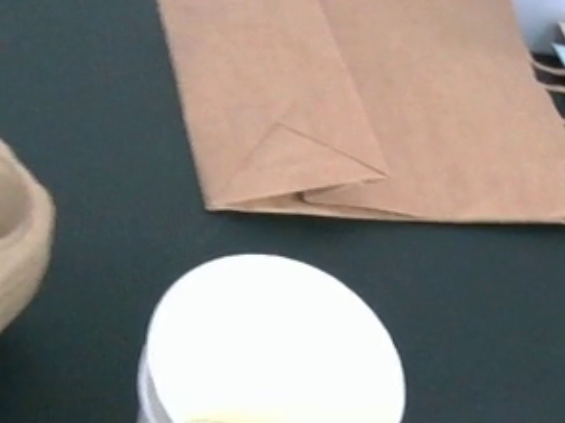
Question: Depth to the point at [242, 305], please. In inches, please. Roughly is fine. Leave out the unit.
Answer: 11

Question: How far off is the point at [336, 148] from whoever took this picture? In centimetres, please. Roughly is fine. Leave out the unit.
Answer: 50

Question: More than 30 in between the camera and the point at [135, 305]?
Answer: nope

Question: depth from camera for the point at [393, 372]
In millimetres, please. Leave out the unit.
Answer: 258

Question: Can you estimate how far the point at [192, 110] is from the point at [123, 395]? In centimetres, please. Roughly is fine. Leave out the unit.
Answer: 22

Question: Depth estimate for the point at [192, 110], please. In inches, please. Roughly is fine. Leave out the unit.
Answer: 20

